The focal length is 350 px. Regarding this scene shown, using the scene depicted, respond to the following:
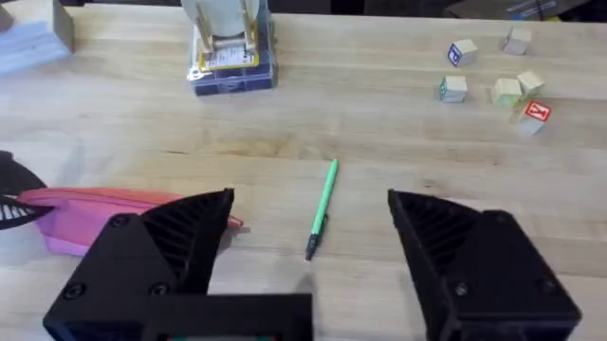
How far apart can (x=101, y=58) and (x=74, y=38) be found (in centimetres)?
8.8

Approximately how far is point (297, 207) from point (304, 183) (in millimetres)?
38

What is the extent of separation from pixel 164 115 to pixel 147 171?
0.102m

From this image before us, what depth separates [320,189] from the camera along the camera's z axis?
1.560 ft

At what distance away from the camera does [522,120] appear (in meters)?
0.500

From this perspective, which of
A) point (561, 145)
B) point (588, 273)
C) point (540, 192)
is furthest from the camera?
point (561, 145)

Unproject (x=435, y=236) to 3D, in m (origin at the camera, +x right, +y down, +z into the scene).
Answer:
(0.051, 0.028, 0.138)

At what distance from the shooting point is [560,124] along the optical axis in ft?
1.685

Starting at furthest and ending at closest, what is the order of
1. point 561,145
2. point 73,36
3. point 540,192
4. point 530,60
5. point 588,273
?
point 73,36
point 530,60
point 561,145
point 540,192
point 588,273

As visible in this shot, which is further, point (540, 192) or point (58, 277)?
point (540, 192)

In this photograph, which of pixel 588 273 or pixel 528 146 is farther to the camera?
pixel 528 146

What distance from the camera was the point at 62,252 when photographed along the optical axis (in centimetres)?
42.7

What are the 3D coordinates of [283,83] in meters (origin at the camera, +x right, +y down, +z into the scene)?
(-0.041, -0.135, 0.571)

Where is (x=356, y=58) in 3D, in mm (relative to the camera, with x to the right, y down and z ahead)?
(83, -184, 594)

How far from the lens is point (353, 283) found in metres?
0.415

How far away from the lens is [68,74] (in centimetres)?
59.8

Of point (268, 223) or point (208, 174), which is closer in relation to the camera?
point (268, 223)

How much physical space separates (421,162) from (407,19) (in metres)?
0.305

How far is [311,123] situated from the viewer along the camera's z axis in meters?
0.531

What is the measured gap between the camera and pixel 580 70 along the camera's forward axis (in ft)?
1.852

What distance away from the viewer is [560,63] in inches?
22.55

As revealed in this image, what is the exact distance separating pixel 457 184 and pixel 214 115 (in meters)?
0.372

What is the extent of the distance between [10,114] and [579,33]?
0.966 meters
